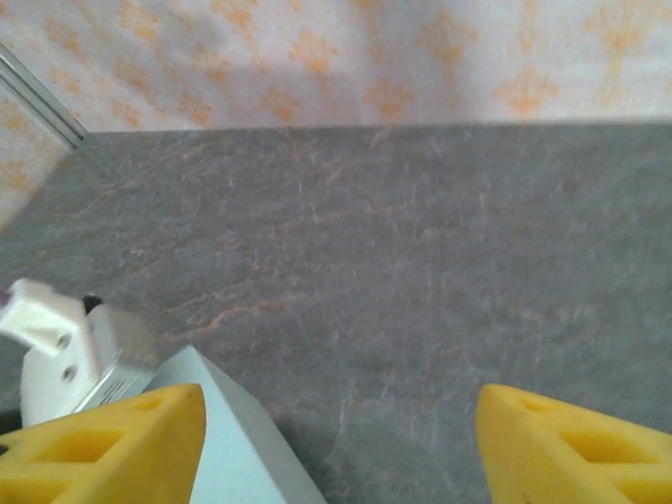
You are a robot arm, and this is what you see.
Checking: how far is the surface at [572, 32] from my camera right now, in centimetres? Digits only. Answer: 34.6
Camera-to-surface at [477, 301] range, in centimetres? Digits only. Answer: 33.3
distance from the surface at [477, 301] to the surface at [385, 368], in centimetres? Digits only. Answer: 9.1
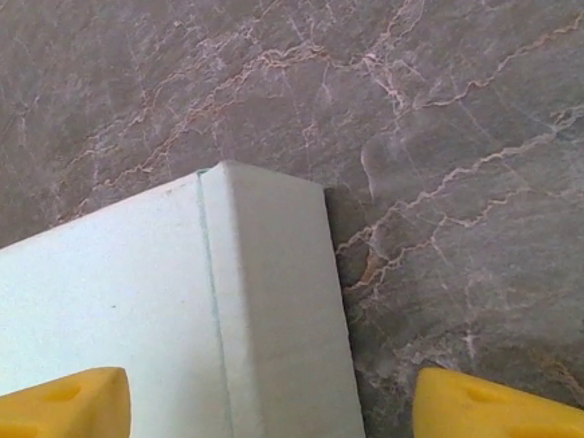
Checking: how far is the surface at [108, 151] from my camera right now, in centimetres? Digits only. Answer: 19.1
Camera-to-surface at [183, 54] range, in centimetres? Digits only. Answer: 17.2
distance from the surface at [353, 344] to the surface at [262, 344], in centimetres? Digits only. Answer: 3.7
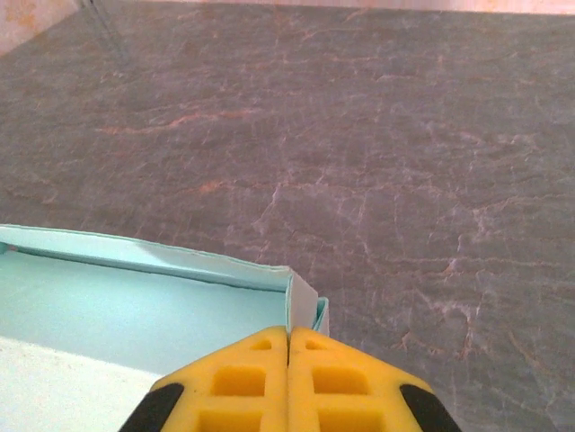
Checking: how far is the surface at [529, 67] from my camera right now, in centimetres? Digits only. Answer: 32.4
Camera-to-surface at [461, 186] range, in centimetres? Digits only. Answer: 25.3
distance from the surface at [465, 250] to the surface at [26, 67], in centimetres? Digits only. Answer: 65.3
